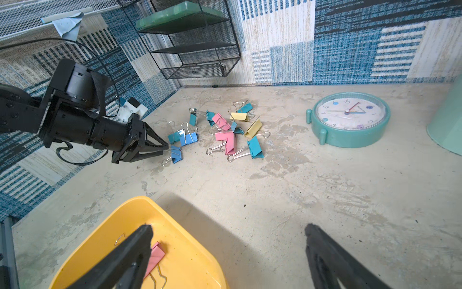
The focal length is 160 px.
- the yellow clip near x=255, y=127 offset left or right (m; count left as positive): -0.07
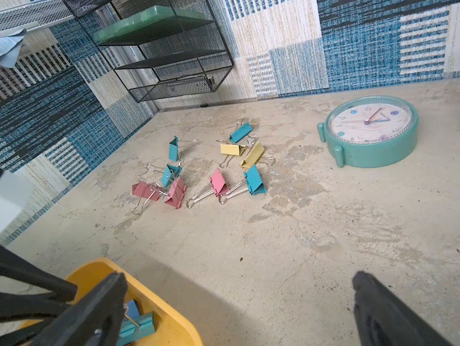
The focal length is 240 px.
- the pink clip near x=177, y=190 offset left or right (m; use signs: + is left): 0.12
